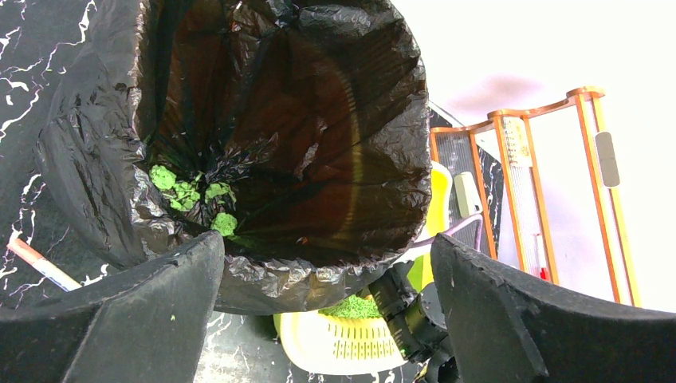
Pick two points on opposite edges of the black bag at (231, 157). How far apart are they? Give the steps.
True span ≈ 28.3 cm
Endpoints: (37, 157), (428, 157)
Apparent span = 428 − 37 = 391 px
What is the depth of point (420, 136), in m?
0.32
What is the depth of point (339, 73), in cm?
38.0
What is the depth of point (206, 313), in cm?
13.0
